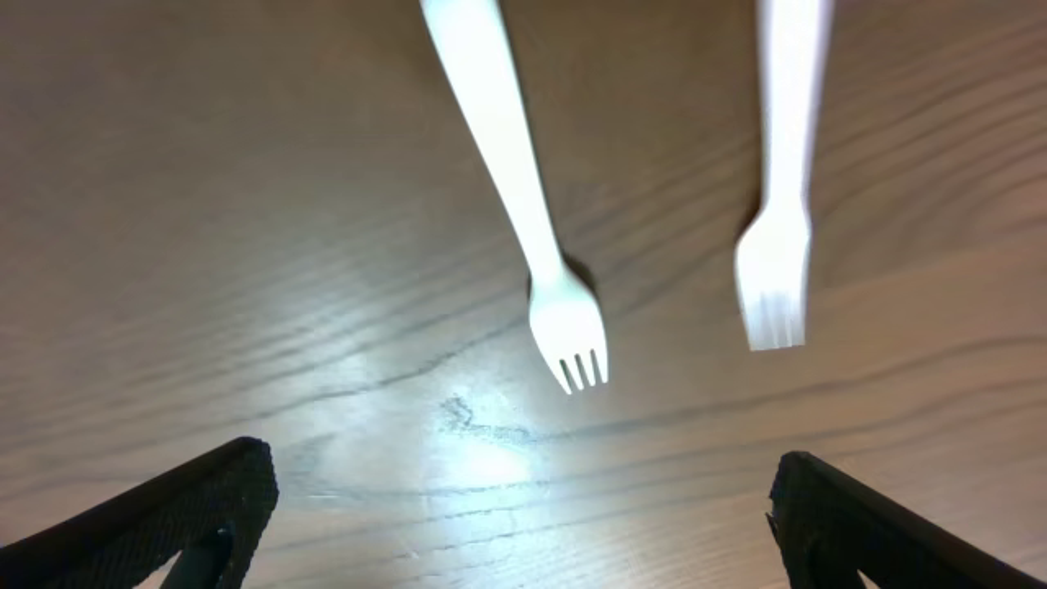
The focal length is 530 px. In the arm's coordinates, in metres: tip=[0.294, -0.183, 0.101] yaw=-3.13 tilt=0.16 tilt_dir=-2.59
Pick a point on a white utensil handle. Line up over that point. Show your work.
White utensil handle: pixel (787, 71)
Where the gripper would land: (479, 284)
Error right in the picture ≈ 0.106 m
Error up in the picture ≈ 0.075 m
Picture right, in the arm's axes = (cos(yaw), sin(yaw)) = (cos(-3.13), sin(-3.13)) = (-1.000, -0.012)
Picture up, in the arm's axes = (-sin(yaw), cos(yaw)) = (0.012, -1.000)
Move = error right × picture right + error up × picture up = 0.106 × (-1.000, -0.012) + 0.075 × (0.012, -1.000) = (-0.105, -0.076) m
New position = tip + move = (0.294, -0.183) + (-0.105, -0.076) = (0.189, -0.259) m
Distance to move = √((-0.105)² + (-0.076)²) = 0.130 m
Lined up before the move (within 0.02 m)? 0.130 ≥ 0.02, so no
